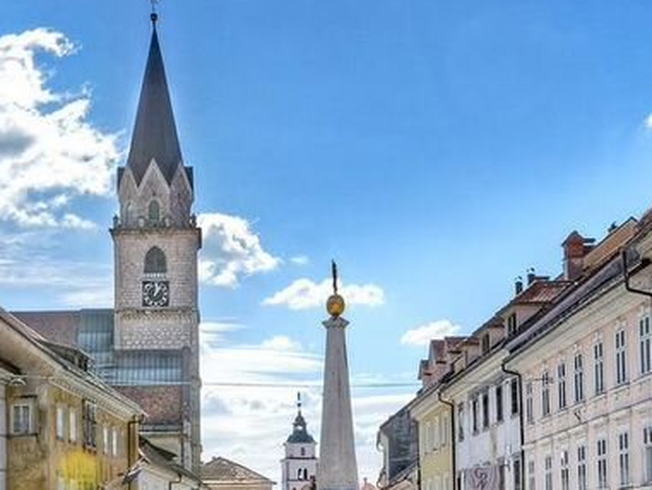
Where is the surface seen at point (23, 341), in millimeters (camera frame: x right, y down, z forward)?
(-11852, 3784, 64991)

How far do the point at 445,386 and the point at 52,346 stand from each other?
17.2 meters

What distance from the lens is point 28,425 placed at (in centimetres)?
6526

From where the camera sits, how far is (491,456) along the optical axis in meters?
64.3

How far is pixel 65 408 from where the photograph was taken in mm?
69766

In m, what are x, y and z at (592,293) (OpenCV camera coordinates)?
(7.56, 1.38, 47.03)

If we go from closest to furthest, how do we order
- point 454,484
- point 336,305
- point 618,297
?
point 336,305 → point 618,297 → point 454,484

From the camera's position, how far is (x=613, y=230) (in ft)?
199

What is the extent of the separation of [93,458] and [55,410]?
9308mm

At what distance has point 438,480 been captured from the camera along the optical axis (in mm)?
77670

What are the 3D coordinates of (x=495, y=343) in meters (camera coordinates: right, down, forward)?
(6.66, 3.87, 65.27)

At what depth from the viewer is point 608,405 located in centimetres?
4711

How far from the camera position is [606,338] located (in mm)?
47301

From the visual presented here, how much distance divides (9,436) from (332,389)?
41.3m

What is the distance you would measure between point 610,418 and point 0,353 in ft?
91.2

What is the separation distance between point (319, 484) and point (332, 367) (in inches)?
72.8

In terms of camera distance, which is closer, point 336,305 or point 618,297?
point 336,305

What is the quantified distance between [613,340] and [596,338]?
1792mm

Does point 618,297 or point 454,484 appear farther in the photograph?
point 454,484

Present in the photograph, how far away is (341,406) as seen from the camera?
25.6 metres

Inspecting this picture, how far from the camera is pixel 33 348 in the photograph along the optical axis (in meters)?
65.1

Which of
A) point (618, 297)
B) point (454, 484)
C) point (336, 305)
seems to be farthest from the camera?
point (454, 484)
